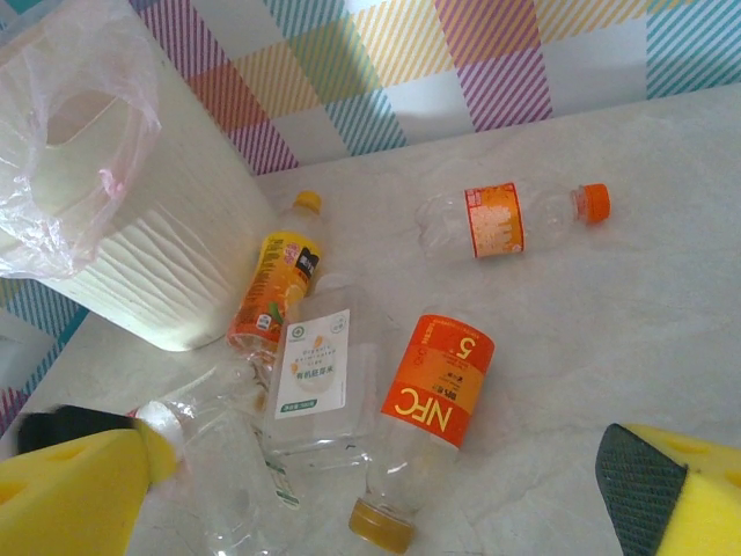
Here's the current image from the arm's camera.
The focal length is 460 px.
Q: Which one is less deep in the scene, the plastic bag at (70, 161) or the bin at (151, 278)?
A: The plastic bag.
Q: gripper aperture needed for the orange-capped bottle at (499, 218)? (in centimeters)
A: 5.7 cm.
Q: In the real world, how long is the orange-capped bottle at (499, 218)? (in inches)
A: 6.0 in.
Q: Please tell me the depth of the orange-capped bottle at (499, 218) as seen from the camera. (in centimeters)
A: 36.9 cm.
